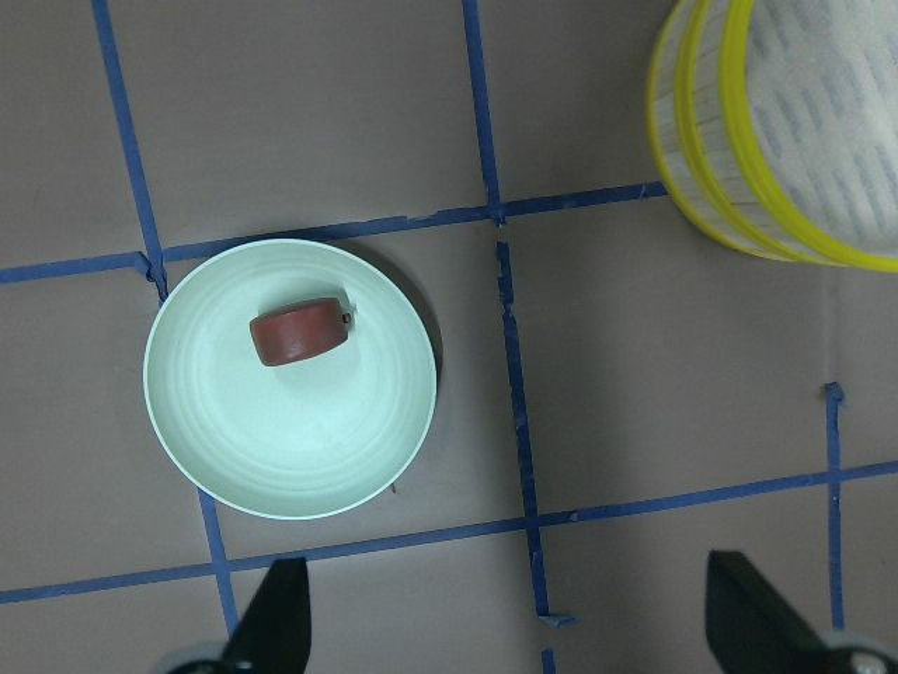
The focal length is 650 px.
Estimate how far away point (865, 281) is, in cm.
48.5
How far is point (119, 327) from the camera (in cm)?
46.2
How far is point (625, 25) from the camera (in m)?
0.444
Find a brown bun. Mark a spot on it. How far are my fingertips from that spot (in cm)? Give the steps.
Where the fingertips would meet: pixel (502, 572), depth ≈ 16.0 cm
Brown bun: pixel (298, 333), depth ≈ 42.5 cm
Forward = object depth − fingertip depth = 42.5 − 16.0 = 26.5 cm
Right of the fingertips ≈ -11.4 cm
Down from the fingertips ≈ -6.0 cm
Distance = √(forward² + right² + down²) = √(26.5² + (-11.4)² + (-6.0)²) = 29.5 cm
